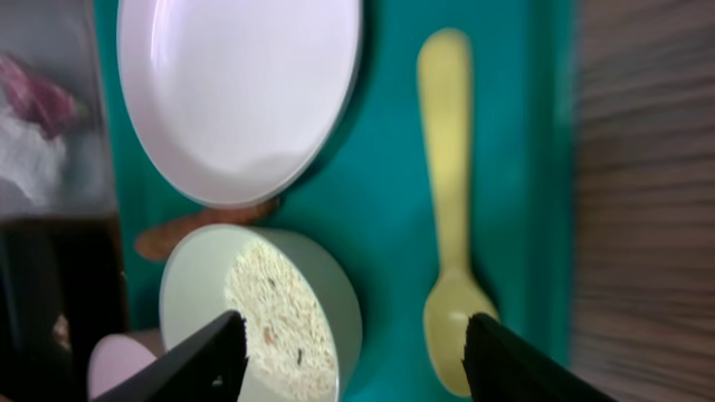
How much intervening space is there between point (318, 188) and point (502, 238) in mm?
98

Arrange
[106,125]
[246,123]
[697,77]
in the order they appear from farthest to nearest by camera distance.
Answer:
[106,125] > [246,123] > [697,77]

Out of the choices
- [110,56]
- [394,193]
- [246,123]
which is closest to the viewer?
[394,193]

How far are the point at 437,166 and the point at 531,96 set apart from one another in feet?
0.15

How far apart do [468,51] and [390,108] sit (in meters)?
0.04

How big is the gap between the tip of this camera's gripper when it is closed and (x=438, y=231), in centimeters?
8.1

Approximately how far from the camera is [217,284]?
226 mm

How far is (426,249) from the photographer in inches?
6.87

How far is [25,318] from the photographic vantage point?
437mm

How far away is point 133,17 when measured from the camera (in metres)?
0.24

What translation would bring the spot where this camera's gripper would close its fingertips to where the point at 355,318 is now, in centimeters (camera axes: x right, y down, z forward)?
(0.1, 2.5, 8.8)

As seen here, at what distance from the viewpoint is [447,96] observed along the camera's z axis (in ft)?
0.50

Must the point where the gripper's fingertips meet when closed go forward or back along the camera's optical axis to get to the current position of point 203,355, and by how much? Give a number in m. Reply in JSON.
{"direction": "back", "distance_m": 0.024}

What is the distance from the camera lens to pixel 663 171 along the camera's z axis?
13.1 cm

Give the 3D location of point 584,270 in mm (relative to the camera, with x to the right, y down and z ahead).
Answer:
(94, 29, 147)

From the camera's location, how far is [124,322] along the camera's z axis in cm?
32.7

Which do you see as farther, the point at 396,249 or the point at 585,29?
the point at 396,249

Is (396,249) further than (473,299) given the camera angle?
Yes

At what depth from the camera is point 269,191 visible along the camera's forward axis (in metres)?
0.19

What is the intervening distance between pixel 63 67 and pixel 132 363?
0.797ft

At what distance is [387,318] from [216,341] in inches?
4.99

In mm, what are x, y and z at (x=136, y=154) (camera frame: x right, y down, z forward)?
(-169, -35, 280)

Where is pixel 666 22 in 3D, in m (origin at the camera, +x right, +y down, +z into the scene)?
(0.109, -0.062, 0.126)

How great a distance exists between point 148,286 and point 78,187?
0.12m

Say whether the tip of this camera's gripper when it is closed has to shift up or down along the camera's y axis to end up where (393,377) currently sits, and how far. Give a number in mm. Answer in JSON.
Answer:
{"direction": "down", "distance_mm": 61}

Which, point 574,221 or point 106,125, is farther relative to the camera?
point 106,125

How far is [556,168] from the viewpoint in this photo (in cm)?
13.5
